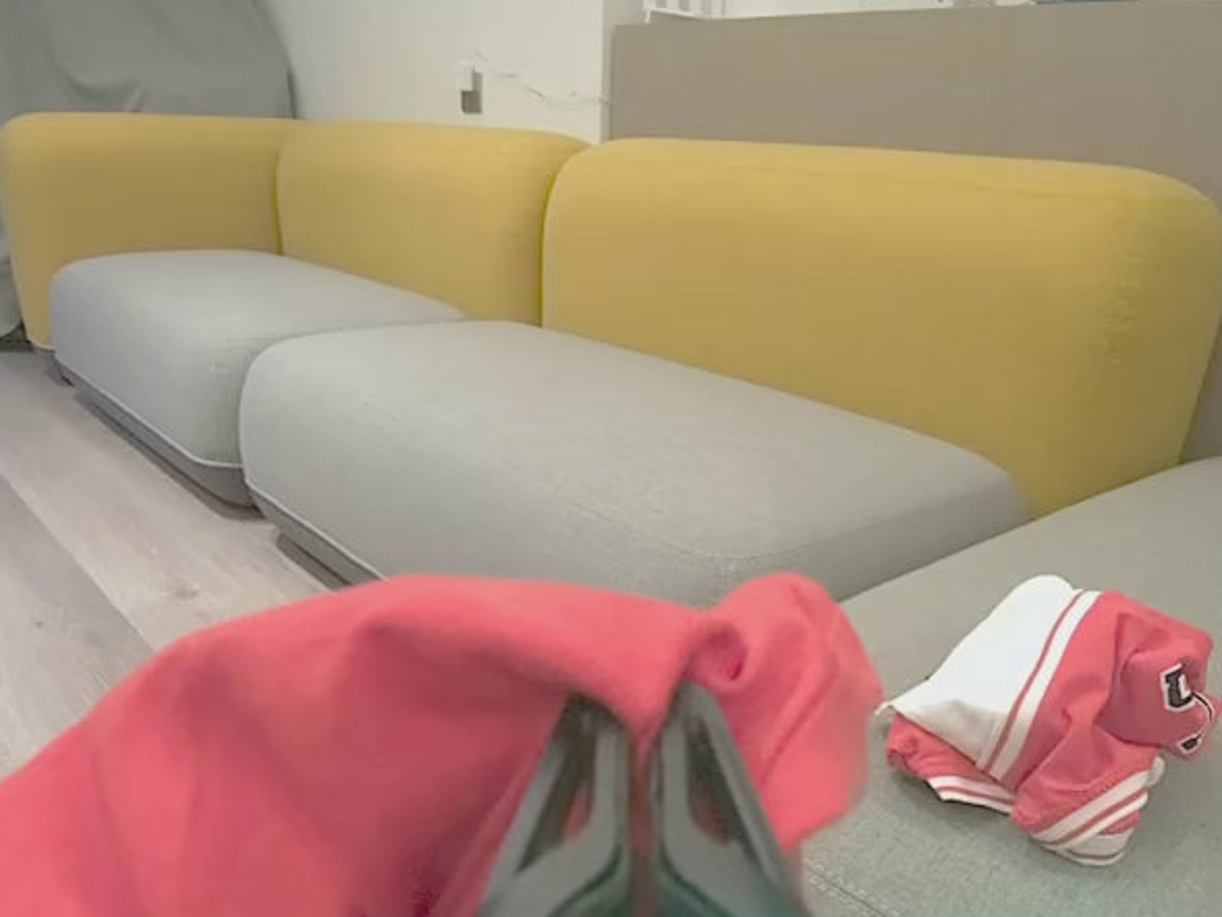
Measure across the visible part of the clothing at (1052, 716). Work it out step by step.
Actual span: about 12.5 cm
Endpoints: (1006, 812), (1112, 594)
Apparent span = sqrt((1112 - 1006)^2 + (812 - 594)^2) = 242 px
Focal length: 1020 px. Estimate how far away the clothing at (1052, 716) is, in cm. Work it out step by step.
Distance = focal length * actual span / apparent span = 1020 * 12.5 / 242 = 52.7 cm
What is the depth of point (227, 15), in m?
3.07
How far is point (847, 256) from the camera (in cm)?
142.1
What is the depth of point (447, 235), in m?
2.12
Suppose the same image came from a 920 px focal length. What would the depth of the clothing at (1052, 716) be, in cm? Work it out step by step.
Distance = focal length * actual span / apparent span = 920 * 12.5 / 242 = 47.5 cm
